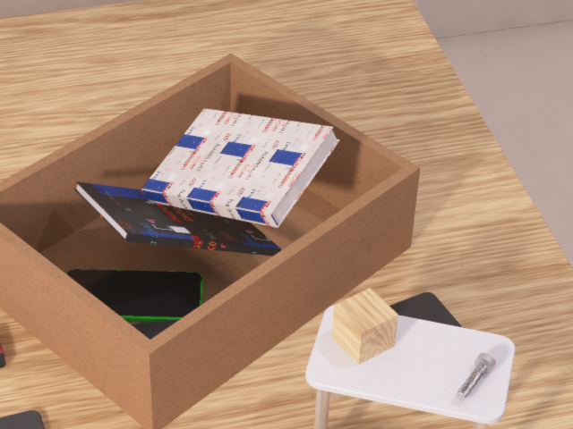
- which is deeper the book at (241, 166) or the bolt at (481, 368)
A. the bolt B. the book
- B
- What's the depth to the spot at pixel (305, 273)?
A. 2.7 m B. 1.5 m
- B
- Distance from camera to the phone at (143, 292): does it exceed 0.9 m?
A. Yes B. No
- A
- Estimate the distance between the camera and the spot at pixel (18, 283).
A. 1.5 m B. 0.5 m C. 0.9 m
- A
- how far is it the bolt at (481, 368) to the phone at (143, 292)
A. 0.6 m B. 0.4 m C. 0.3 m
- B
